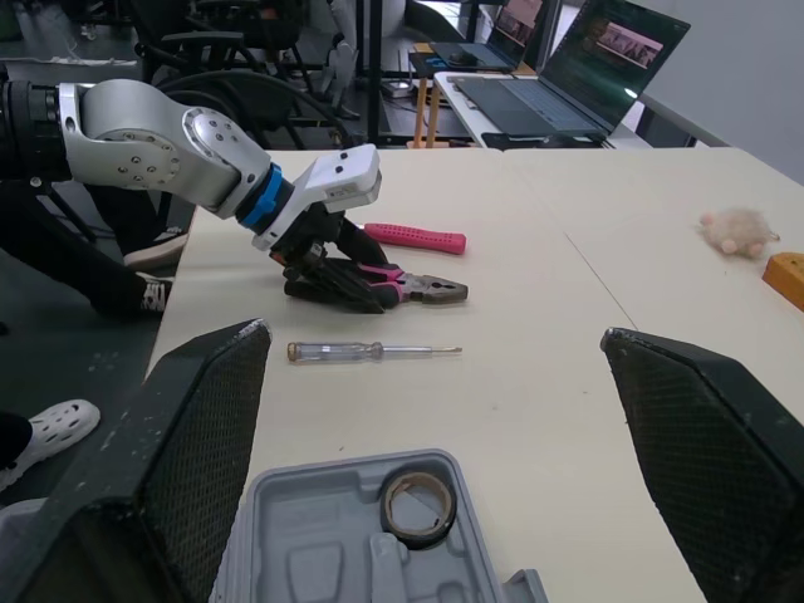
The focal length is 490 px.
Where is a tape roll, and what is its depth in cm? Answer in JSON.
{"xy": [415, 539], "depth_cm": 25.4}
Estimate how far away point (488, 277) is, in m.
0.453
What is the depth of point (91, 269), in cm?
113.6
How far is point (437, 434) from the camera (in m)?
0.319
